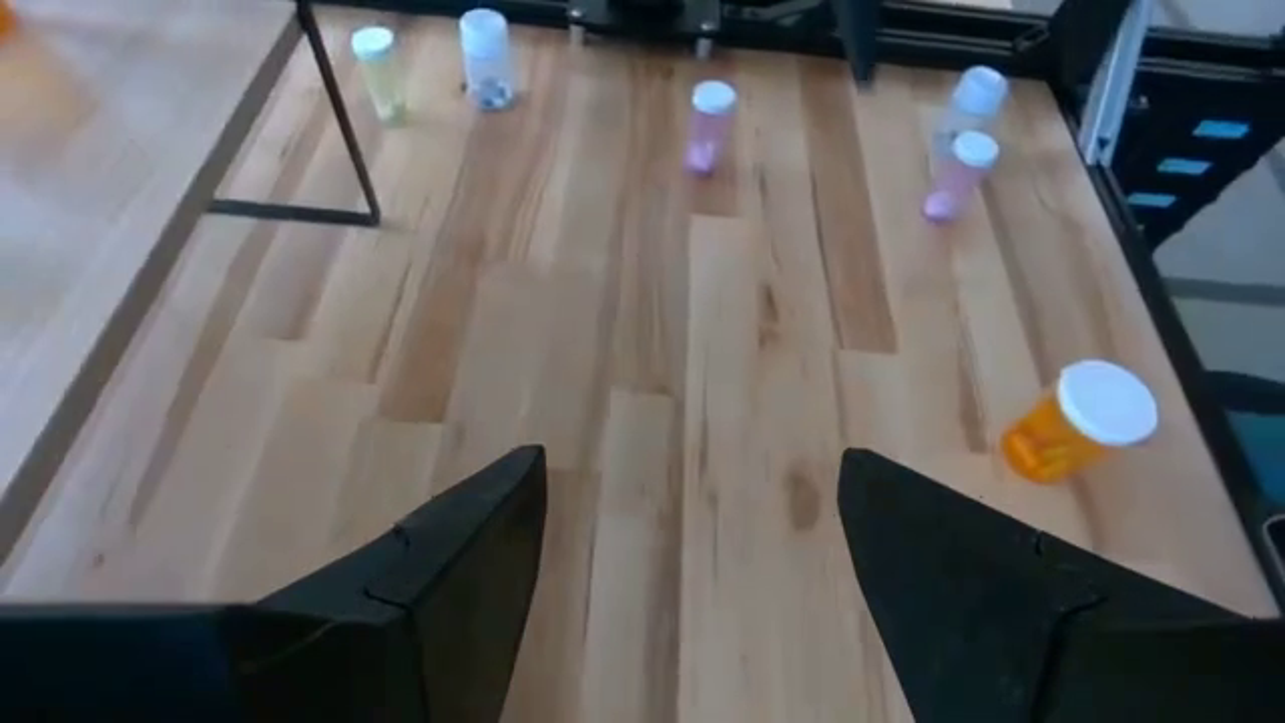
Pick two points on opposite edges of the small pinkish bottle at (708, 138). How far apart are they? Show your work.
True size ~ 6.5 cm
Edges: (704, 174), (716, 81)
Size in pixels = sqrt((716 - 704)**2 + (174 - 81)**2) = 94 px
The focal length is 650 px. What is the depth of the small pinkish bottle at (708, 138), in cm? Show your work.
Distance = focal length * true size / size in pixels = 650 * 6.5 / 94 = 44.9 cm
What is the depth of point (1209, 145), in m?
0.603
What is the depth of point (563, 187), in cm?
45.1
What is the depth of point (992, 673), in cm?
6.9
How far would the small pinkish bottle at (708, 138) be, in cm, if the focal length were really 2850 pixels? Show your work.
Distance = focal length * true size / size in pixels = 2850 * 6.5 / 94 = 197.1 cm
